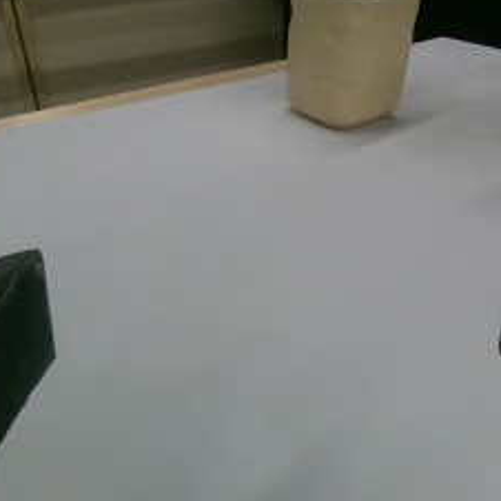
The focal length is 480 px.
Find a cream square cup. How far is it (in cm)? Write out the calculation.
Position in the image: (351, 32)
Opposite edges: (288, 49), (408, 53)
Size in the image = sqrt((408 - 288)^2 + (53 - 49)^2) = 120 px
True size: about 9.7 cm
Distance = focal length * true size / size in the image = 480 * 9.7 / 120 = 38.8 cm
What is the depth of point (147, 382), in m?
0.20
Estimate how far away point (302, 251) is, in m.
0.27
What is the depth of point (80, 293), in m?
0.24
